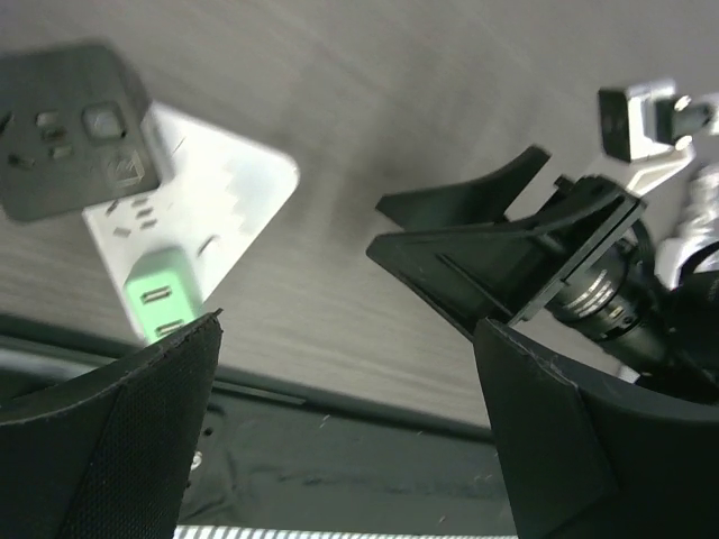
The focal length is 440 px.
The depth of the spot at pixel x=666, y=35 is 48.2 cm.
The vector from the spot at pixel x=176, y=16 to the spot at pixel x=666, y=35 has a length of 51.2 cm.
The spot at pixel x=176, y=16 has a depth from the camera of 25.6 cm.
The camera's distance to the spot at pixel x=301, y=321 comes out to 33.6 cm.
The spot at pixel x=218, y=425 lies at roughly 31.7 cm from the camera.
